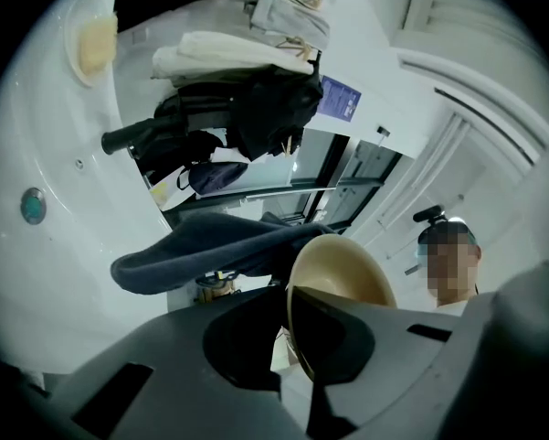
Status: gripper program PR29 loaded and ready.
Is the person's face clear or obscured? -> Obscured by pixelation
Taking 0.2 ft as the threshold, is the bowl near x=337, y=285 beyond it from the camera? -> Yes
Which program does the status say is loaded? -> The loaded program is PR29.
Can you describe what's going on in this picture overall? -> A wide, distorted view shows a gripper in the foreground next to a beige, rounded object and some dark fabric. Behind it are a shiny white surface, a pile of dark and light items, and glass panels with dark frames. A person with a blurred face and something mounted on their head is at the right.
Would you say the point at x=307, y=120 lies more than 1 ft from where the camera is? -> Yes
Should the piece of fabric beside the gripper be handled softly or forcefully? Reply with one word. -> Softly
